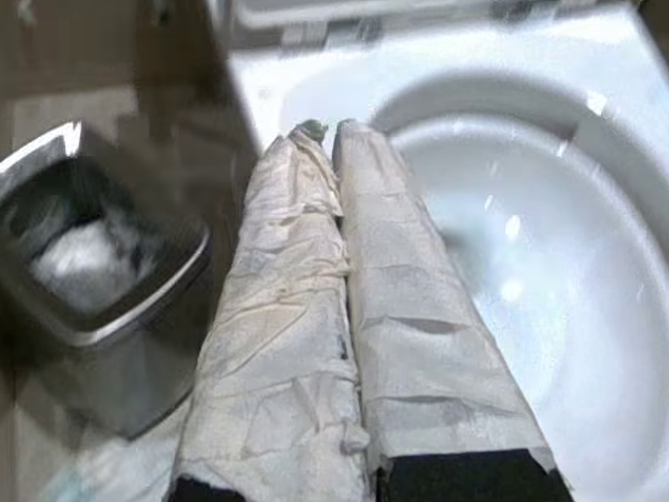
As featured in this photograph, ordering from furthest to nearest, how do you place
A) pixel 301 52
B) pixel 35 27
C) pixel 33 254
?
1. pixel 35 27
2. pixel 33 254
3. pixel 301 52

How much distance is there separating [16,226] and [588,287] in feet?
1.902

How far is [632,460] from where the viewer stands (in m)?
0.636

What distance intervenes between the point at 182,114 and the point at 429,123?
1.885 ft

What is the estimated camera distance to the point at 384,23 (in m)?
0.735

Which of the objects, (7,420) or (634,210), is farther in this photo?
(7,420)

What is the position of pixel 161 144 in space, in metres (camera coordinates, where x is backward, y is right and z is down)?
(-1.199, -0.274, -0.168)

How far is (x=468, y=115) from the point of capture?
793 mm

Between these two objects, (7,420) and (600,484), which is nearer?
(600,484)

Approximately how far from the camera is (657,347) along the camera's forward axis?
709 mm

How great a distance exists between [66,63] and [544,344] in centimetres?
79.5

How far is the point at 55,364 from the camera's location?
0.804m

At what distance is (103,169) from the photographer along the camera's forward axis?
2.622 feet

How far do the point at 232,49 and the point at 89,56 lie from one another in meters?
0.517

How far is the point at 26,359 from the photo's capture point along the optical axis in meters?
0.976

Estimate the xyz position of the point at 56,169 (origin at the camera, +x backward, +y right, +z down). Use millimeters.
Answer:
(-804, -298, -88)

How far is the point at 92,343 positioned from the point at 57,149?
229 millimetres

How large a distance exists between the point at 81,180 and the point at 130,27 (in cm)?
38.4

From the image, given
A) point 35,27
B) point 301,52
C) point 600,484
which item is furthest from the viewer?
point 35,27

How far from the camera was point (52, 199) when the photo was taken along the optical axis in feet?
2.714

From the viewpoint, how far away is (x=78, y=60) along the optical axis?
1.138 metres

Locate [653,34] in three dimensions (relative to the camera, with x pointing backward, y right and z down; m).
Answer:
(-1.287, 0.503, -0.348)

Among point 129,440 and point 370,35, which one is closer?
point 370,35
